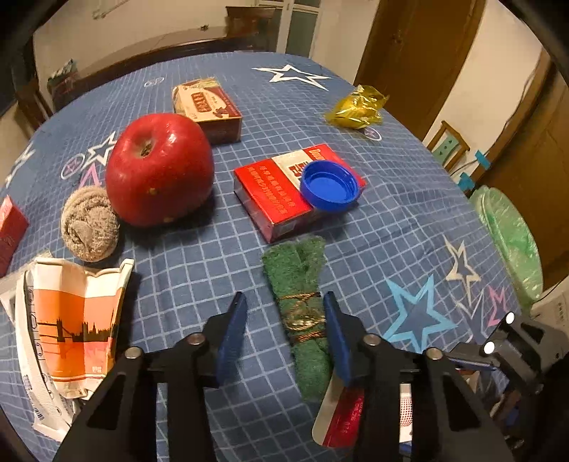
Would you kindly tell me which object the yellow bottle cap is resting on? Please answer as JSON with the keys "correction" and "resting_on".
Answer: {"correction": "The bottle cap is blue, not yellow.", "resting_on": "a red box"}
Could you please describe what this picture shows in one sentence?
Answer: A black gripper reaches over a table covered with a blue star-patterned cloth, on which various small items such as an apple, boxes, wrappers and a bottle cap are scattered.
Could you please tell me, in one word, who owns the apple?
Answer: Unknown
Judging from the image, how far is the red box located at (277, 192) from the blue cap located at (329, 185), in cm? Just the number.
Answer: 3.7
